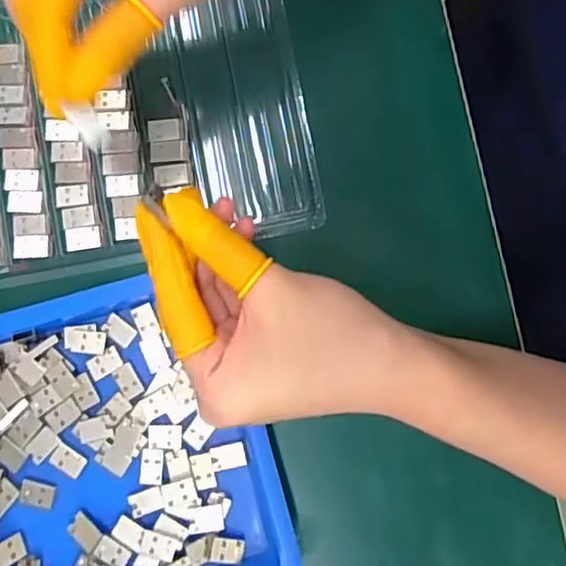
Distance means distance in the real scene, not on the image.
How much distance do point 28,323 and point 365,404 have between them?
0.590ft

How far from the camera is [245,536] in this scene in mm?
353

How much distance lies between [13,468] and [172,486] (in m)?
0.086

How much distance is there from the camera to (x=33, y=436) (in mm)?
340

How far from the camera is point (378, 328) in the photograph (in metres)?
0.248

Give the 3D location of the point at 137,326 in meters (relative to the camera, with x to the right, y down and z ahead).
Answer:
(-0.081, 0.021, 0.338)

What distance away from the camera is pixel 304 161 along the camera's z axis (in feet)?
1.129

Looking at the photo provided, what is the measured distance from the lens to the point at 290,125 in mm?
343

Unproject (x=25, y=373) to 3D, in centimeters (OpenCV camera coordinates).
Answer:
(-14.0, 4.6, 33.3)

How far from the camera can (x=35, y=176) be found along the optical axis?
329 millimetres

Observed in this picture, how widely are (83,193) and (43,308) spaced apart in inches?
2.56

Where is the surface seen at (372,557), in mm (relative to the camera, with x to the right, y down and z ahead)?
(46, 142, 366)

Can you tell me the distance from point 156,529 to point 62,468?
5.9 cm

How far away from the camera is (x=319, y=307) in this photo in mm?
243

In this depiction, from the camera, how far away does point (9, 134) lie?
325 millimetres

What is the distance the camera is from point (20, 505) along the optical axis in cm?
34.2

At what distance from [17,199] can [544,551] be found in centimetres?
34.2
